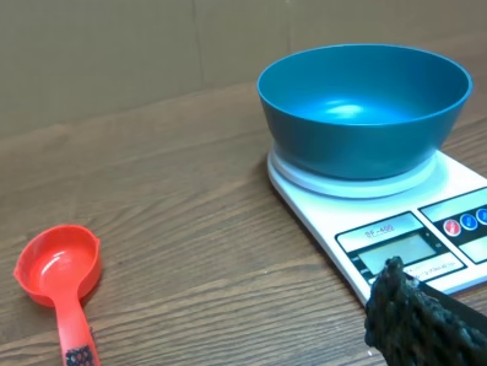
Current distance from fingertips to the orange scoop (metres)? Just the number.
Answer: 0.261
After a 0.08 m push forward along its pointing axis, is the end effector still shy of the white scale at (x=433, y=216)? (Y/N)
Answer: Y
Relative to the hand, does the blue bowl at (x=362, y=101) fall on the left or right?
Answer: right
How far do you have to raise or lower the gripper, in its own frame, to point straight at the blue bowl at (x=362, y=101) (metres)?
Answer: 0.066 down
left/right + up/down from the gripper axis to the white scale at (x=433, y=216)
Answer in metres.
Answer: 0.186 to the right / 0.108 down
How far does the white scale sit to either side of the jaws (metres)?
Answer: 0.186 to the right
